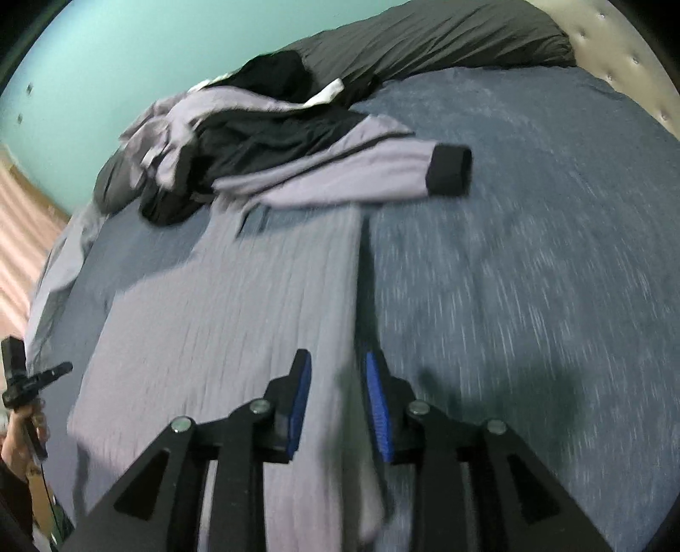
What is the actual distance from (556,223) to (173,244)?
537mm

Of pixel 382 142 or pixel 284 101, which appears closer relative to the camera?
pixel 382 142

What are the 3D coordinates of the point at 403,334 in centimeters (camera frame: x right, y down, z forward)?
(4.6, 3.0, 18.6)

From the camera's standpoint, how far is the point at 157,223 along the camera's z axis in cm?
44.2

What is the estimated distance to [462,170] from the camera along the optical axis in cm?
21.7

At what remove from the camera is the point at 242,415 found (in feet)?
0.23

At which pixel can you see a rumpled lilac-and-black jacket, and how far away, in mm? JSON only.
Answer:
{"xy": [297, 170], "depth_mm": 315}

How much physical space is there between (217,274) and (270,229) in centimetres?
8.3

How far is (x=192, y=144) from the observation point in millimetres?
324

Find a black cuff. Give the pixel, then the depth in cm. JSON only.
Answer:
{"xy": [448, 170], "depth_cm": 21.9}

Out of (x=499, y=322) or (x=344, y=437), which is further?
(x=499, y=322)

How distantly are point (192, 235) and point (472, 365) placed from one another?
422mm

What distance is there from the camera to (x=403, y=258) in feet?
0.71

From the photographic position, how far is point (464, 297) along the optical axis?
0.18 metres

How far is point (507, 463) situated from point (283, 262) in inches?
8.79

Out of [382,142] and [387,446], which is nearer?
[387,446]

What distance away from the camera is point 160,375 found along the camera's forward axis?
0.23m

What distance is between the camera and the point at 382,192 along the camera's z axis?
246mm

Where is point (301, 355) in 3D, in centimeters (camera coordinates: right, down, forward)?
(-1.6, 2.6, 10.9)
